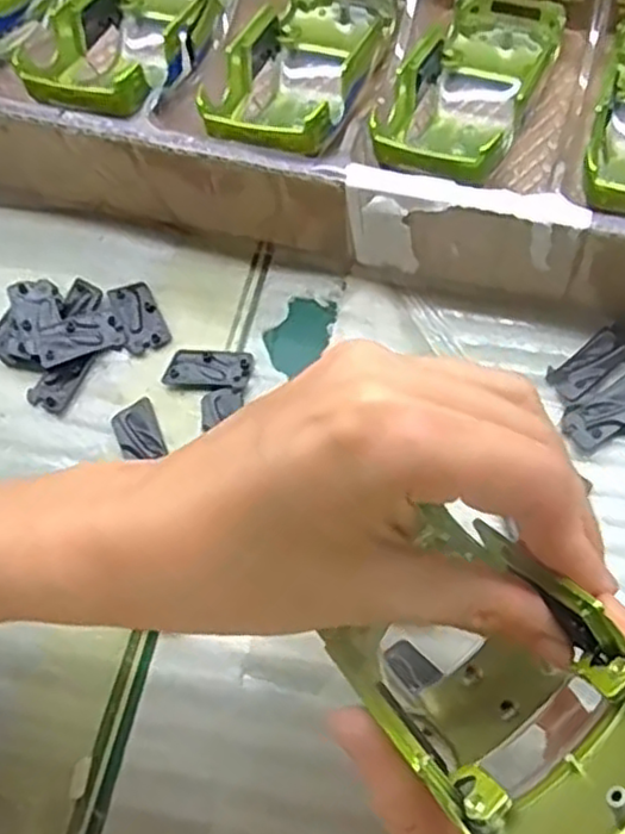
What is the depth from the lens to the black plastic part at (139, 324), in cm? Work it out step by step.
Edges: (130, 284), (156, 350)
Physical span across the view ≈ 3.0 cm
Apparent span = √((156 − 130)² + (350 − 284)²) = 71 px
Focal length ≈ 790 px
Distance = focal length × physical span / apparent span = 790 × 3.0 / 71 = 33.4 cm
